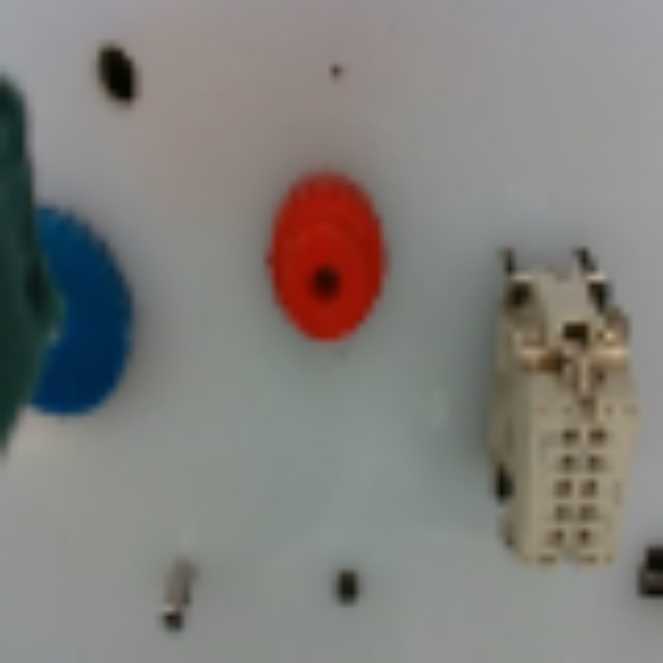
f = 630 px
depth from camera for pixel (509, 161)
11.6in

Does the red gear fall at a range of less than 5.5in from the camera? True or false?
false

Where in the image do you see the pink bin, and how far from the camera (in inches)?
There isn't a pink bin in this view.

